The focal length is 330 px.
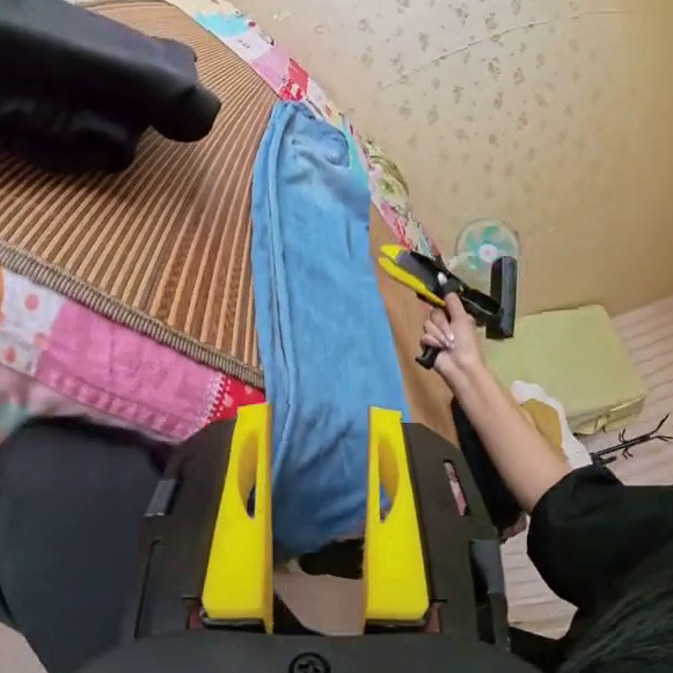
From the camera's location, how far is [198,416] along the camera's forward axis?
21.2 cm

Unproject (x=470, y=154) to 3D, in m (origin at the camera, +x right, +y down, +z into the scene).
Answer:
(0.642, -0.915, 1.443)

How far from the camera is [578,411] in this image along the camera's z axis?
1.822 metres

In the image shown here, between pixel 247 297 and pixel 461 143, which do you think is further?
pixel 461 143

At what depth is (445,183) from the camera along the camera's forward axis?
156.2cm

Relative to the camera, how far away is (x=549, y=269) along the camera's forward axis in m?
1.959

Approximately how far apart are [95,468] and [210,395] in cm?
9.3

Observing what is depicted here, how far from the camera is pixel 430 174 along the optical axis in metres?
1.523

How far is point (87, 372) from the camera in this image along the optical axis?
0.162 m

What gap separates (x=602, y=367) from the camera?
6.134 feet

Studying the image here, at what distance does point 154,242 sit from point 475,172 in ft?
5.604

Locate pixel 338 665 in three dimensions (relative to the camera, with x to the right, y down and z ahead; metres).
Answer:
(0.001, 0.053, 0.036)

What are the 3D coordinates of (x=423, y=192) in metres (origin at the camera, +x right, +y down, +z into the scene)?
(0.433, -0.741, 1.594)

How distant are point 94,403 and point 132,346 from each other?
43mm

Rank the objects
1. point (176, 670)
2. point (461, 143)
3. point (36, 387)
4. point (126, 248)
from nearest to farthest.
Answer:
point (176, 670) → point (36, 387) → point (126, 248) → point (461, 143)

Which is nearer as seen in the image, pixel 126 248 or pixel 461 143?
pixel 126 248

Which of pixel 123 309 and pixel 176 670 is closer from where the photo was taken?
pixel 176 670

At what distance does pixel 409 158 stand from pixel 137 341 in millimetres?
1599

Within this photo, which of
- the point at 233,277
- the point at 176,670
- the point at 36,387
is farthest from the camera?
the point at 233,277

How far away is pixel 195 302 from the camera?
238mm

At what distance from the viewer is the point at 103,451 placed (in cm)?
16.7

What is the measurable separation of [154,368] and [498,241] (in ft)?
5.606

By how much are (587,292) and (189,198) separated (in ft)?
8.809
